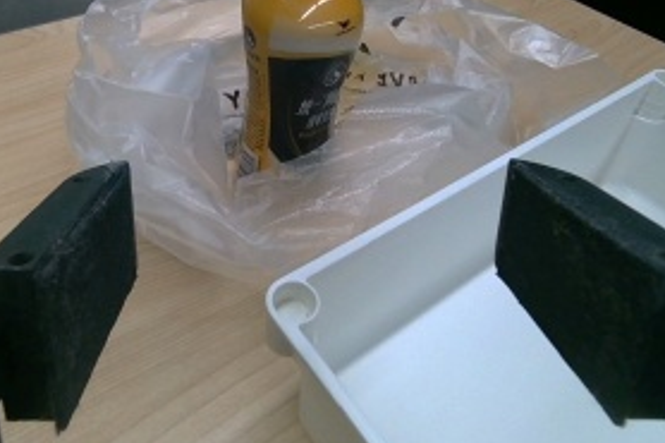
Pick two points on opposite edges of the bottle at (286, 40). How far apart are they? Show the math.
Physical size ≈ 5.2 cm
Opposite edges: (245, 36), (356, 49)
Size in the image = √((356 - 245)² + (49 - 36)²) = 112 px
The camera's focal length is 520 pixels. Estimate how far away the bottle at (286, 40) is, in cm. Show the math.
Distance = focal length · physical size / size in the image = 520 · 5.2 / 112 = 24.1 cm
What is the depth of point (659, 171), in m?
0.322
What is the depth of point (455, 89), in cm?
23.7
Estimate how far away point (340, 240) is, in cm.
20.1
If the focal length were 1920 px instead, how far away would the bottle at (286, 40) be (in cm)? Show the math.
Distance = focal length · physical size / size in the image = 1920 · 5.2 / 112 = 89.1 cm
